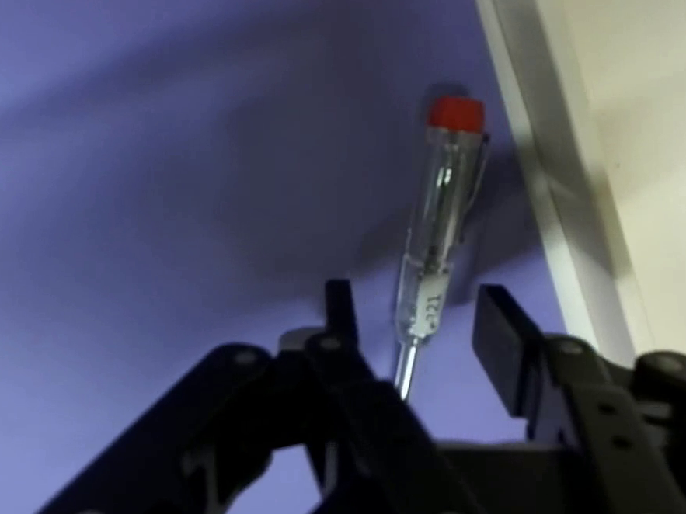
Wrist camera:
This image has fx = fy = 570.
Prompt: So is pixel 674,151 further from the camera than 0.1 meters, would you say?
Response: Yes

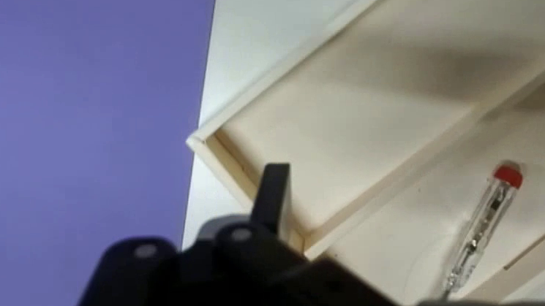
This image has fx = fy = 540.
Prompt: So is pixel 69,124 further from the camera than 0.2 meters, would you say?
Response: Yes

